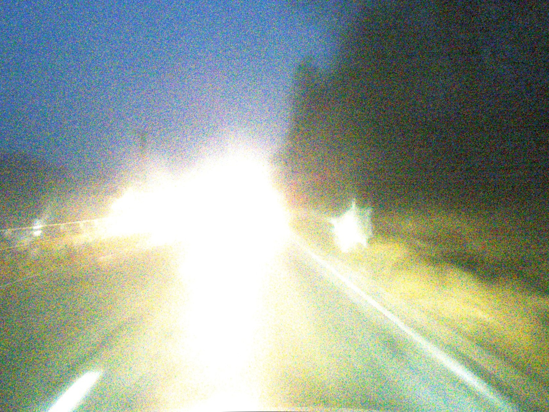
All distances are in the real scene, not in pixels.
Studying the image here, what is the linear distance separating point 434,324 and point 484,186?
453 inches

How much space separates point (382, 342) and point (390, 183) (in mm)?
22399

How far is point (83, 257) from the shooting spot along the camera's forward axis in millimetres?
17142

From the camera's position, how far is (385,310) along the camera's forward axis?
320 inches

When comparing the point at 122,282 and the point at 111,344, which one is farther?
the point at 122,282

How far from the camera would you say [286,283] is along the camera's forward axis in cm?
1051

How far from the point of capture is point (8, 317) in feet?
24.9

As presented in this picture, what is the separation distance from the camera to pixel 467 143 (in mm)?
19793

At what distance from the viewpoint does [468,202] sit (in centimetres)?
1885

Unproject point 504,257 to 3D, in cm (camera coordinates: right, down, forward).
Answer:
(480, 102, 1164)

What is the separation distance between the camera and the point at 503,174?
55.2 ft

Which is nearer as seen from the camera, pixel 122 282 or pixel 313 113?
pixel 122 282

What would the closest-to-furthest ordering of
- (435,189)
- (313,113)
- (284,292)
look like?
1. (284,292)
2. (435,189)
3. (313,113)

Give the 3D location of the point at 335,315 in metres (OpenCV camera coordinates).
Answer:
(0.85, 1.45, 7.71)

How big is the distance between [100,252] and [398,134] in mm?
16177

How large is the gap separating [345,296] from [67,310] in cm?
430

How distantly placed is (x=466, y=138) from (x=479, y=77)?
459 inches

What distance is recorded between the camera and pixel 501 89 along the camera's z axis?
1716 centimetres

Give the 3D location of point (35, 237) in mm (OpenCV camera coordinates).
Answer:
(-6908, 859, 15892)

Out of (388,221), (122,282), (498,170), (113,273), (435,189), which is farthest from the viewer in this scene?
(388,221)

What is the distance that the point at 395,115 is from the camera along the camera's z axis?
27.0m

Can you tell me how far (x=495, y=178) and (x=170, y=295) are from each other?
1103cm

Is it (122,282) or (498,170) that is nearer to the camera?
(122,282)
